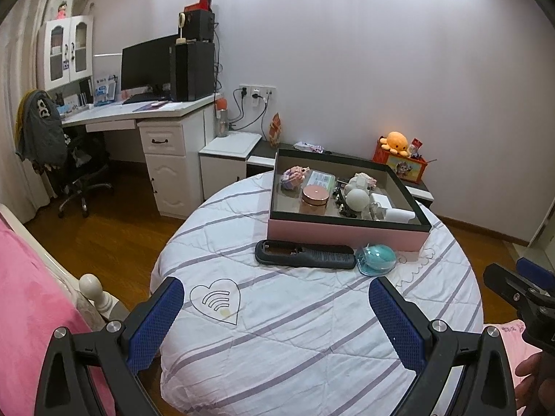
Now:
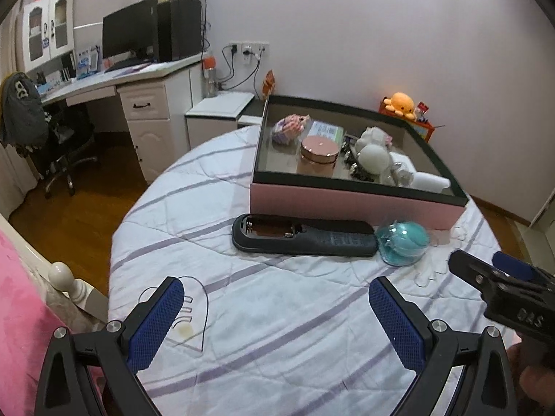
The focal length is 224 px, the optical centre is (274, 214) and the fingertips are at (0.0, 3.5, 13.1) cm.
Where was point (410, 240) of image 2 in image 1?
[380, 258]
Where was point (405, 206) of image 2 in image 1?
[380, 233]
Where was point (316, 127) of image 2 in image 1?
[314, 176]
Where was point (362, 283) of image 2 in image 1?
[343, 286]
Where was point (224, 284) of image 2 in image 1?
[250, 283]
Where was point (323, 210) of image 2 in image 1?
[317, 237]
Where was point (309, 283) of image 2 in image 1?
[306, 284]
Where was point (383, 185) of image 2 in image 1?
[361, 220]
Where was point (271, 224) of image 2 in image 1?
[281, 247]
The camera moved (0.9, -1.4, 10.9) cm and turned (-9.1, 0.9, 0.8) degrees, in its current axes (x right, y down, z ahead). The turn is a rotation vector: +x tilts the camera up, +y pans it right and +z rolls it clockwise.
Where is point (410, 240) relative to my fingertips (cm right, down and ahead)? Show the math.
Same point in image 1: (380, 258)
Lens distortion: too large to triangulate
Estimated depth ≈ 20.5 cm
Right of the camera ≈ 14.4 cm
Down from the camera ≈ 2.8 cm
From the fingertips = (right, down, depth) - fingertips = (14.4, 2.8, 20.5) - (0.0, 3.5, 13.1) = (14.4, -0.7, 7.4) cm
Between the fingers? no
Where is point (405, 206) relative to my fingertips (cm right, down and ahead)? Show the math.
Same point in image 1: (380, 233)
Lens distortion: too large to triangulate
Estimated depth ≈ 22.0 cm
Right of the camera ≈ 14.7 cm
Down from the camera ≈ -0.9 cm
From the fingertips = (right, down, depth) - fingertips = (14.7, -0.9, 22.0) - (0.0, 3.5, 13.1) = (14.7, -4.4, 8.9) cm
Between the fingers? no
